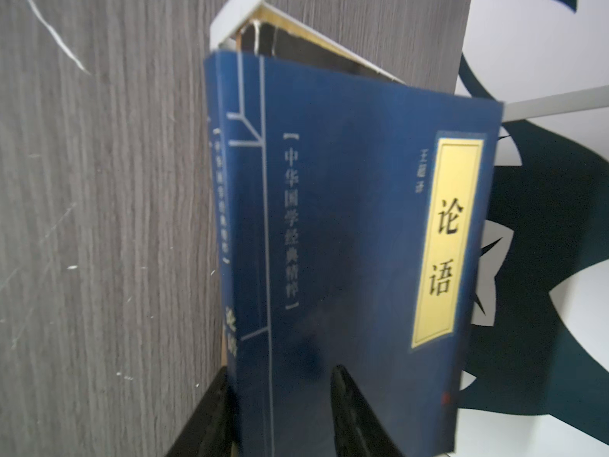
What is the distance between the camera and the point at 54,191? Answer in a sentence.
It's 9.7 cm away.
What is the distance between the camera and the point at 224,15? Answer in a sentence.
It's 10.7 cm away.
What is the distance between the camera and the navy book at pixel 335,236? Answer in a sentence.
It's 8.9 cm away.
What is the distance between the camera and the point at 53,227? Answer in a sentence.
It's 9.9 cm away.
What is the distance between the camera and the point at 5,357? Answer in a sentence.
It's 9.5 cm away.
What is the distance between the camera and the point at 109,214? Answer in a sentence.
It's 11.0 cm away.
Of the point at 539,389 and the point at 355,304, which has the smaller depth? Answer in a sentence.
The point at 355,304 is in front.
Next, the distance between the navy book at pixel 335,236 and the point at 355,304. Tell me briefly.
2.9 cm or so.
